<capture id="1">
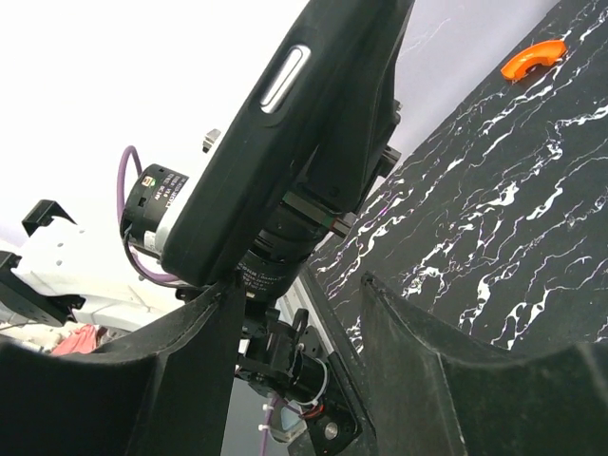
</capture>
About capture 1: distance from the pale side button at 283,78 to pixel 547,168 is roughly 49.7 cm
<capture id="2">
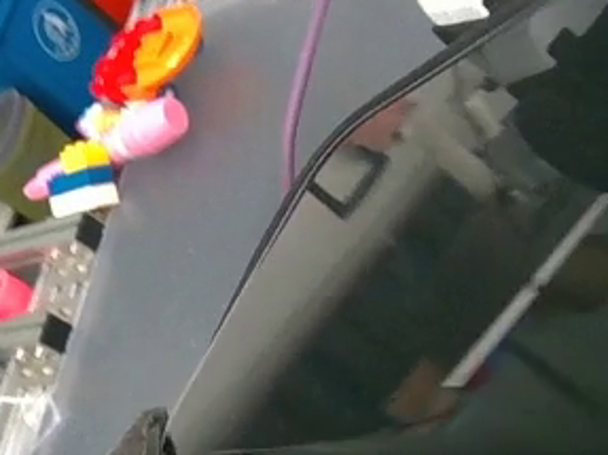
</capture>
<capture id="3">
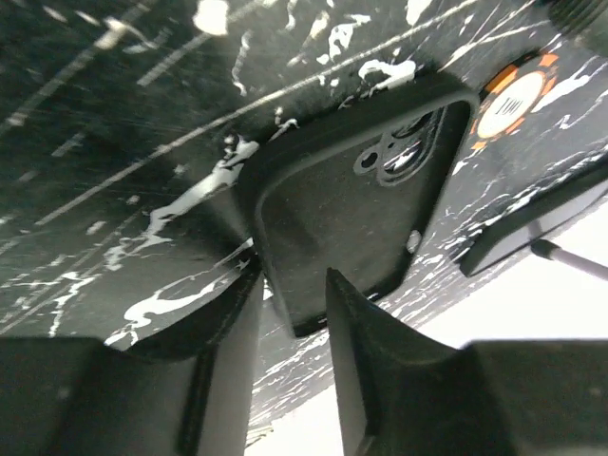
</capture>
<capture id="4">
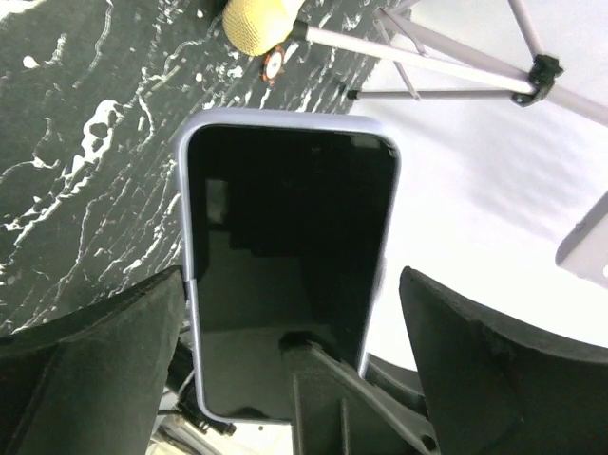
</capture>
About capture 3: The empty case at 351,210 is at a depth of 13.8 cm.
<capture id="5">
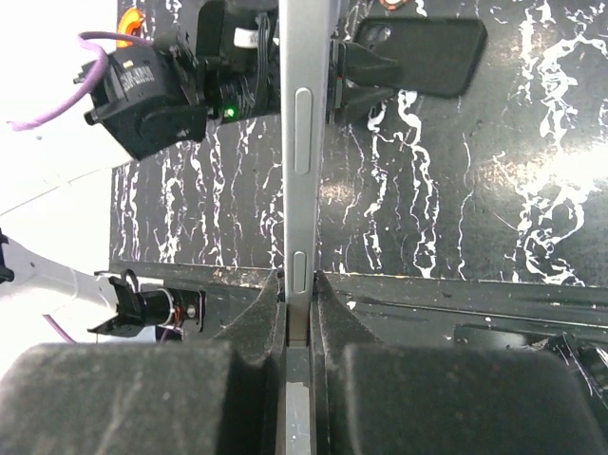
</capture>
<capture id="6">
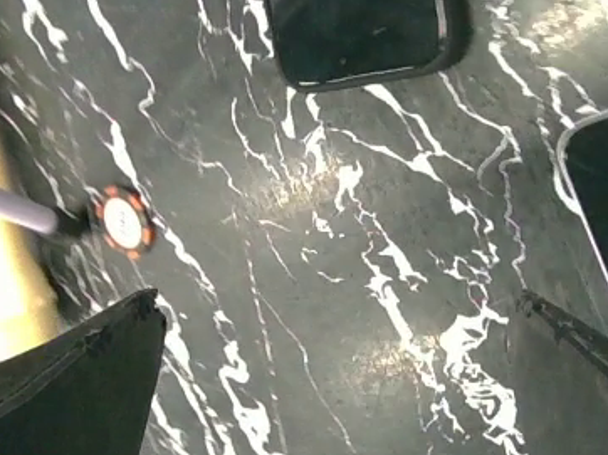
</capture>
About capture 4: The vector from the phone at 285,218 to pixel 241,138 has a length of 3.1 cm.
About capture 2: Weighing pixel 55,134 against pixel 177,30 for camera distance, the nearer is pixel 177,30.
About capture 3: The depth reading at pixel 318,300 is 19.6 cm.
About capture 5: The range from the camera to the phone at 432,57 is 39.7 cm.
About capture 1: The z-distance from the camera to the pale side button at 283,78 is 8.4 cm.
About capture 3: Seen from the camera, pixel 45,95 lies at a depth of 6.3 cm.
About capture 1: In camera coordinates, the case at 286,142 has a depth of 8.5 cm.
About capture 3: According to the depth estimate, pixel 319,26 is 7.9 cm from the camera.
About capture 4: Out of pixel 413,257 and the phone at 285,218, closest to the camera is the phone at 285,218.
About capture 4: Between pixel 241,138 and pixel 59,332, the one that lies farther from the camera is pixel 241,138.
